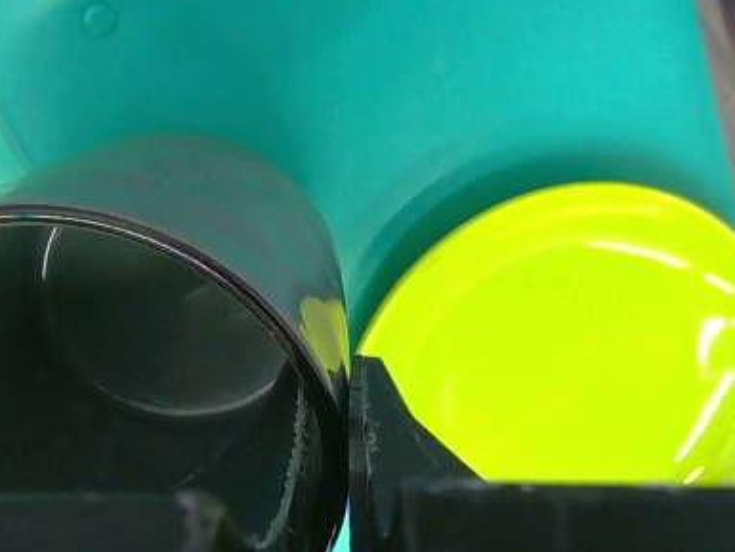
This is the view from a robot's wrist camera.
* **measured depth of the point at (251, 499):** 78 mm.
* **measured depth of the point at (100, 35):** 203 mm.
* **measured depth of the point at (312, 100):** 216 mm.
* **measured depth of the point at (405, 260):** 236 mm.
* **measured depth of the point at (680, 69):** 226 mm.
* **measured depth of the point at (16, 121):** 204 mm.
